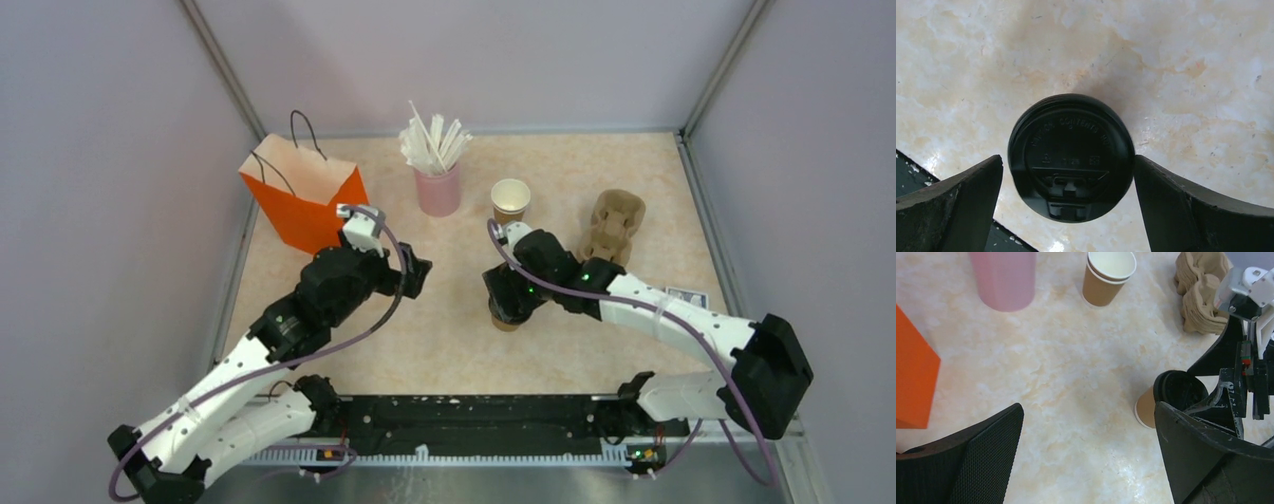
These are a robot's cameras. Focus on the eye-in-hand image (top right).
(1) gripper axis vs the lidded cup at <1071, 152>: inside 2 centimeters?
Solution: yes
